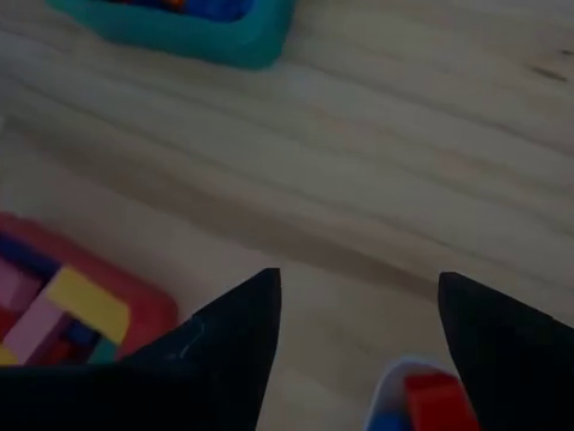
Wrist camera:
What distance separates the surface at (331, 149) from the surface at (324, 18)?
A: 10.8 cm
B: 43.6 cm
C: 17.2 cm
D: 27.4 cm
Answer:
A
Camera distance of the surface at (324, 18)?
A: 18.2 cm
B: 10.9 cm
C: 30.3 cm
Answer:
C
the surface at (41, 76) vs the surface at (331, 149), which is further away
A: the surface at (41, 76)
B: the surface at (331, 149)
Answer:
A
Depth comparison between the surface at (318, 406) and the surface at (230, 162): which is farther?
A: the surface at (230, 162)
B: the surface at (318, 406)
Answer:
A
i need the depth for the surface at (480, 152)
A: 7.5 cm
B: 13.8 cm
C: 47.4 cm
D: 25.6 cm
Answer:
D
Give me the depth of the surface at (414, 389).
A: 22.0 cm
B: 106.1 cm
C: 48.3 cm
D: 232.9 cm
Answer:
A
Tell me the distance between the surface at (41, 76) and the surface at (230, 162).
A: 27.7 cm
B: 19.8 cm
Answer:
B
